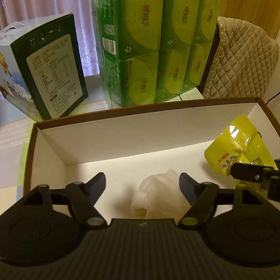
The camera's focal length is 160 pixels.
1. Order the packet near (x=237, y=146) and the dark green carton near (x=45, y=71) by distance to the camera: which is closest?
packet
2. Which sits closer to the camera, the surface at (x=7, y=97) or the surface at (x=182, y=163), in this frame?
surface at (x=182, y=163)
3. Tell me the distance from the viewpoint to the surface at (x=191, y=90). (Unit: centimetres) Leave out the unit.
38.9
